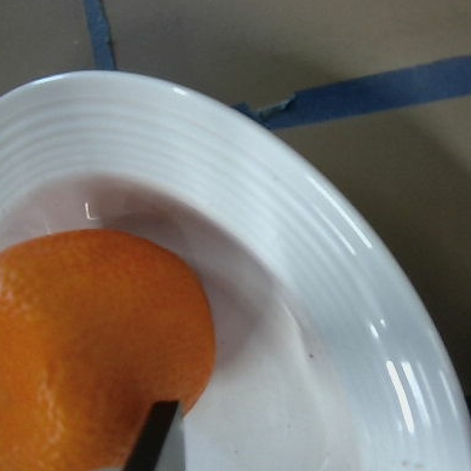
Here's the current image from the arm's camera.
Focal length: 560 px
The displacement from the fingertips to the orange in the end-effector frame is 61 millimeters left, 32 millimeters up and 15 millimeters back.
The gripper is lined up with the round plate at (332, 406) once it moves 4 millimeters right and 3 millimeters up.
